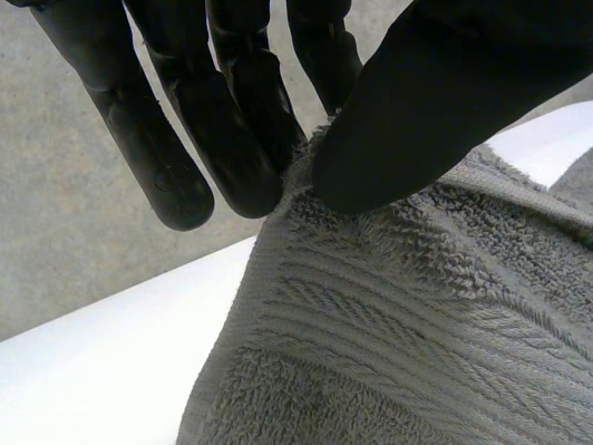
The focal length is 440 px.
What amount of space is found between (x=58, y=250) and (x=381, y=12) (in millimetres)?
619

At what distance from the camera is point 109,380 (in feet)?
1.34

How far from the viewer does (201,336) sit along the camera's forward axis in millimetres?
449

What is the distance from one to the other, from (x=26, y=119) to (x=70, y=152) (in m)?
0.06

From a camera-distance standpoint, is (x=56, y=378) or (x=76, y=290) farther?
(x=76, y=290)

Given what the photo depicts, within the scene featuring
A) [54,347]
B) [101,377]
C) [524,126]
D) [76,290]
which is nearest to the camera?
[101,377]

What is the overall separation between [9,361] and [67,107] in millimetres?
329

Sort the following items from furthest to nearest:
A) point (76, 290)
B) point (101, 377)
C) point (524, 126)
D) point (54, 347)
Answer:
point (524, 126)
point (76, 290)
point (54, 347)
point (101, 377)

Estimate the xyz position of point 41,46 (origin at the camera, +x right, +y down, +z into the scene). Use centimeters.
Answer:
(-32.6, -22.6, 56.1)

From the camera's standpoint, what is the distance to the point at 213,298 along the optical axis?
0.53 m

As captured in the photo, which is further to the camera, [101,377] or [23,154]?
[23,154]

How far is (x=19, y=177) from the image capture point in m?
0.58

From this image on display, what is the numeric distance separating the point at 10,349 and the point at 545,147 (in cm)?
81.3

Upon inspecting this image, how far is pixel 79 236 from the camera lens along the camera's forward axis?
0.62 metres

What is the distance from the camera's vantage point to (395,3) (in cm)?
72.2

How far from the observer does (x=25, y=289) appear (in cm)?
60.4

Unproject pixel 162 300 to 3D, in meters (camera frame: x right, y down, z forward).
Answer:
(-0.172, 0.100, 0.563)

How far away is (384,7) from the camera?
71.6 centimetres

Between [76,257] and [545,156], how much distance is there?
0.69 metres

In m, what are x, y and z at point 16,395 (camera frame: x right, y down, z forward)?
(-0.282, 0.174, 0.439)

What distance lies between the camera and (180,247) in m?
0.67

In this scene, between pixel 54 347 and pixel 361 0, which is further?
pixel 361 0

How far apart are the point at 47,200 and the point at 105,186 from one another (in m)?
0.07
